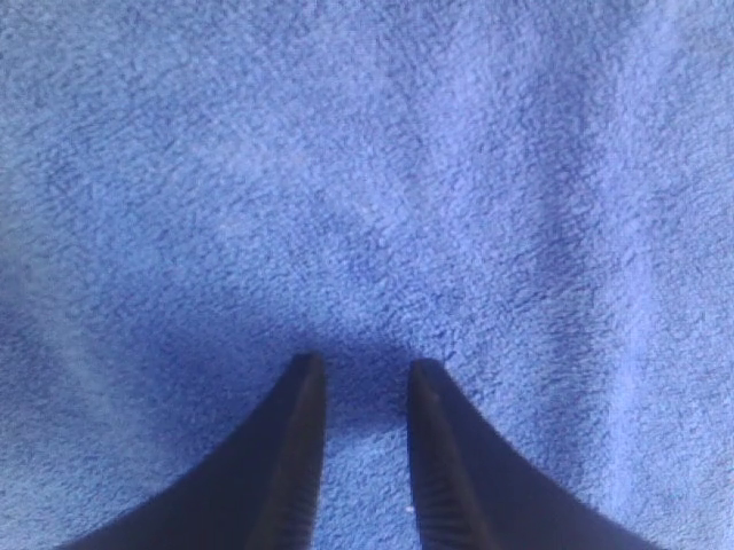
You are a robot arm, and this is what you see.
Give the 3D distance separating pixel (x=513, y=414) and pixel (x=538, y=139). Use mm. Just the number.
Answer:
59
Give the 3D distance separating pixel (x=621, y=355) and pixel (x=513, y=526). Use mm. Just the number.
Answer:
72
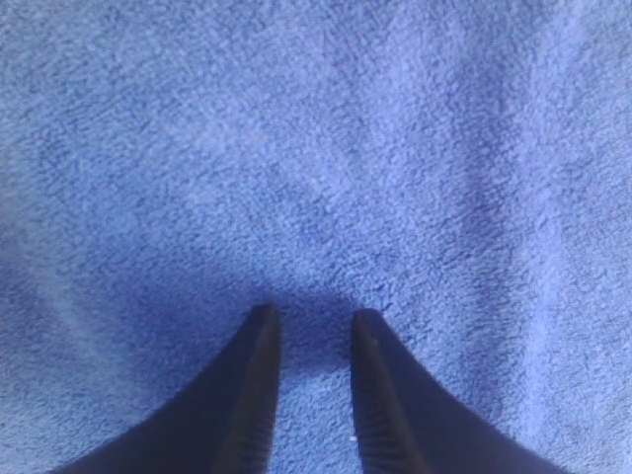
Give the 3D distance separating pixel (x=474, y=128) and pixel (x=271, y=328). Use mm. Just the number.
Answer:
61
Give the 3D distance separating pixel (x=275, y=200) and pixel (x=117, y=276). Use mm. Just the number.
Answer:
37
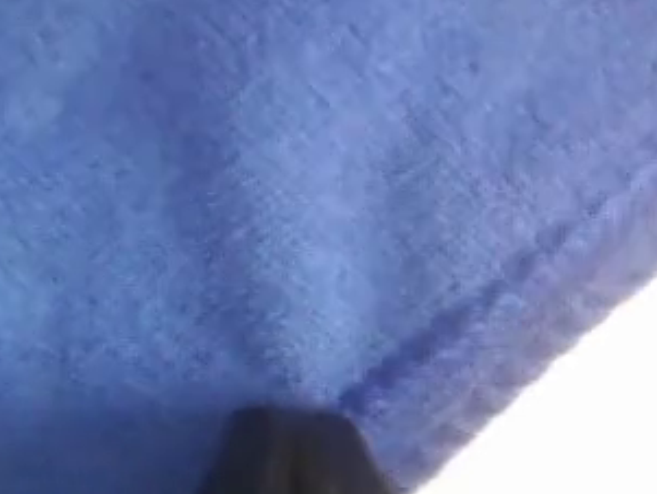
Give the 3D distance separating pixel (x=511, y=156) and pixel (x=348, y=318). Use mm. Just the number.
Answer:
25
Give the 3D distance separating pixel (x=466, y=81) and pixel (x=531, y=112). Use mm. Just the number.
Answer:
8
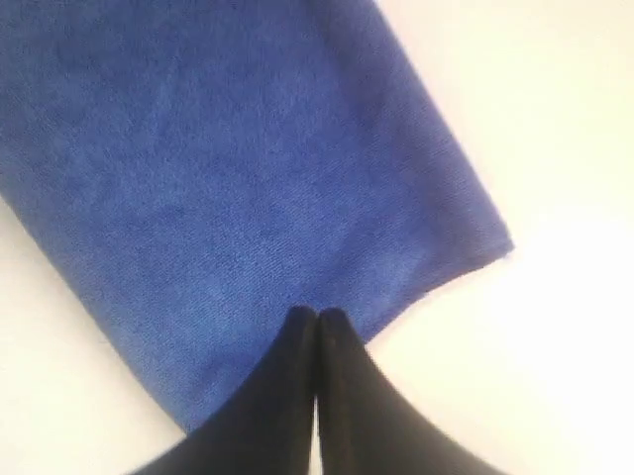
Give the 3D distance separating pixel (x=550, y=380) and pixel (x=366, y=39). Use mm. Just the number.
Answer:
178
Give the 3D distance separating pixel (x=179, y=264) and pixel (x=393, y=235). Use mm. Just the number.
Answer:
90
